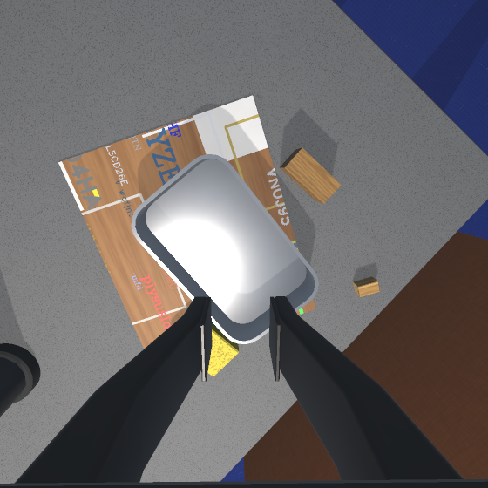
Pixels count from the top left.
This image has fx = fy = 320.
<question>Before grasping the block near <310, 175>, what lateral and vertical alignment move is needed?
(1) right by 8.6 centimeters, up by 6.0 centimeters (2) right by 8.6 centimeters, down by 6.0 centimeters (3) left by 8.6 centimeters, down by 6.0 centimeters (4) left by 8.6 centimeters, up by 6.0 centimeters</question>
<answer>1</answer>
<question>Estimate how much forward motion is left before the fingertips come level with the block near <366, 287>.
(1) 7.1 centimeters (2) 14.5 centimeters (3) 29.3 centimeters</question>
<answer>3</answer>
<question>What's the z-distance of the block near <310, 175> from the camera?
(1) 38.9 centimeters (2) 20.7 centimeters</question>
<answer>1</answer>
<question>Move the jaws to point at the spot at <403, 172>: how far each way?
(1) left by 22.5 centimeters, up by 6.2 centimeters (2) right by 22.5 centimeters, up by 6.2 centimeters (3) right by 22.5 centimeters, down by 6.2 centimeters (4) left by 22.5 centimeters, down by 6.2 centimeters</question>
<answer>2</answer>
